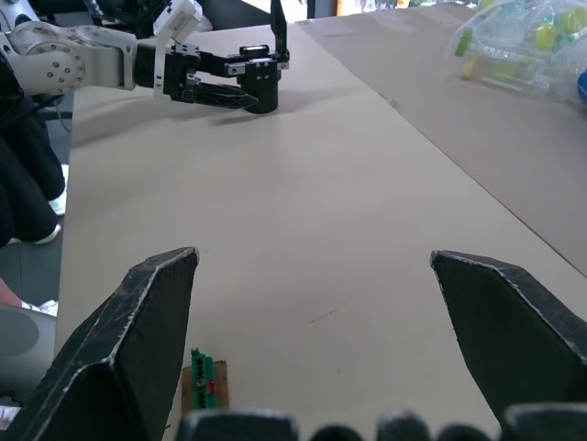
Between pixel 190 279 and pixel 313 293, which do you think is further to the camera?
pixel 313 293

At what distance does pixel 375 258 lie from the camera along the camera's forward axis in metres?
0.285

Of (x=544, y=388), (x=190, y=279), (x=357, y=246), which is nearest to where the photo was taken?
(x=544, y=388)

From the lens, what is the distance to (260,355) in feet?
0.752

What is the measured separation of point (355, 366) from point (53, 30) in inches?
17.01

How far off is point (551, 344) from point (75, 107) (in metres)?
0.553

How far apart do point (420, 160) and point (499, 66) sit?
253 millimetres

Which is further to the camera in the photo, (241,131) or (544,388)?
(241,131)

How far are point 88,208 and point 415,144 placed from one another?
0.341 metres

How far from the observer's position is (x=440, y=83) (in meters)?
0.525

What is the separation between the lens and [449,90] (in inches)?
19.97

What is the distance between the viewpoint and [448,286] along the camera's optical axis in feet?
0.314

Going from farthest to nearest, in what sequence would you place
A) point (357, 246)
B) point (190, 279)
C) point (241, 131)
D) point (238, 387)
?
point (241, 131) > point (357, 246) > point (238, 387) > point (190, 279)

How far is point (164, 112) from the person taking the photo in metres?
0.460

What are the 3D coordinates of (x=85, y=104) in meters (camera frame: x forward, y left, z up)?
(0.475, 0.278, 0.148)

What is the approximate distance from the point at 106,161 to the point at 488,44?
1.741 feet

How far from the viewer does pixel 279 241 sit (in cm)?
29.8

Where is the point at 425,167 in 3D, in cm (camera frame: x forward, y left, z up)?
(37.6, -13.5, 5.1)

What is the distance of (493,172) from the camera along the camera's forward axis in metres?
0.372

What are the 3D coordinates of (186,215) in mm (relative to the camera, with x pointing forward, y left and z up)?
(320, 96, 1)

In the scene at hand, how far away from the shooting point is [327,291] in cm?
26.3

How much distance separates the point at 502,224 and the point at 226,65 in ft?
1.108

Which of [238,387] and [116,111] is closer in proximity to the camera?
[238,387]
